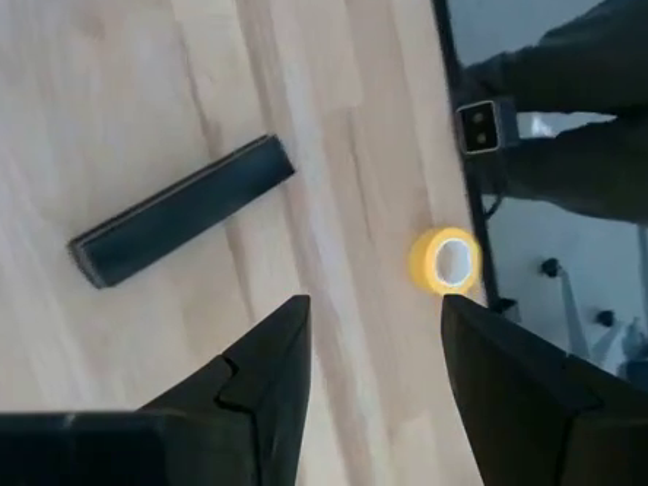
If an outpainting tool extended the scene outward past the yellow tape roll, away from the slim black stapler, which border would grow, left or right? Answer: Right
Suppose another picture is butted against this photo's left edge. Is the yellow tape roll nearer that shared border than the opposite edge? Answer: No
After exchanging the positions of the slim black stapler and the yellow tape roll, would the camera see the yellow tape roll as the nearer of the two? Answer: Yes
Scanning the image from right to left, would you reach the slim black stapler before or after the gripper? Answer: After
